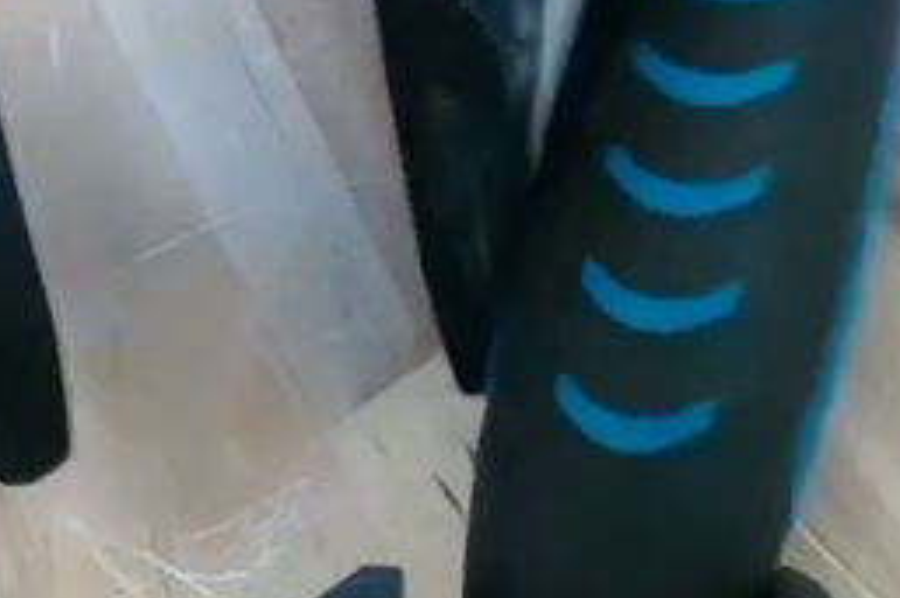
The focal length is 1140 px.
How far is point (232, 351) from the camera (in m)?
0.13
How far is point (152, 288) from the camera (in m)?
0.13
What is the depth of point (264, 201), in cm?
13.2
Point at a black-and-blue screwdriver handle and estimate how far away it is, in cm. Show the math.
Location: (712, 173)
Endpoints: (507, 298), (831, 373)
Size in the image = √((831 - 507)² + (373 - 298)²) = 333 px
True size ≈ 2.9 cm
Depth = focal length · true size / size in the image = 1140 · 2.9 / 333 = 9.9 cm
